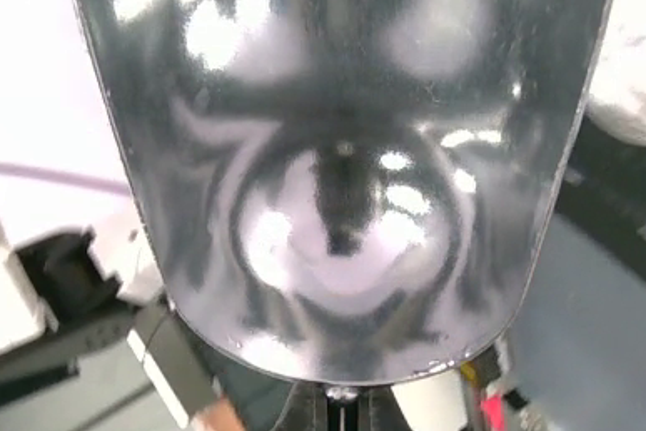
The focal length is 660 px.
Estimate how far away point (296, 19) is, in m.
0.080
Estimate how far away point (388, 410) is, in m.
0.114
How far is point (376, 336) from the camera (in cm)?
10.9
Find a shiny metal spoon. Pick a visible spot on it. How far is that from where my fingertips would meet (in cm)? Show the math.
Where the fingertips would meet: pixel (348, 386), depth ≈ 14.9 cm
Shiny metal spoon: pixel (389, 248), depth ≈ 10.0 cm
Forward = object depth − fingertip depth = 10.0 − 14.9 = -4.9 cm
Right of the fingertips ≈ 0.7 cm
Down from the fingertips ≈ -2.7 cm
Straight-line distance = √(forward² + right² + down²) = √((-4.9)² + 0.7² + (-2.7)²) = 5.6 cm
